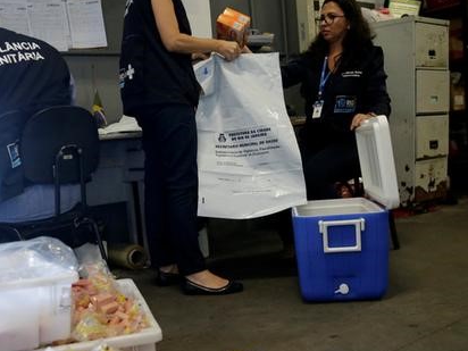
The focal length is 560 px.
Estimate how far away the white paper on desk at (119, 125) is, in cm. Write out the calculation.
Edges: (99, 133), (140, 128)
Physical size ~ 18.5 cm
Size in the image = sqrt((140 - 99)**2 + (133 - 128)**2) = 41 px
Distance = focal length * physical size / size in the image = 560 * 18.5 / 41 = 252.7 cm
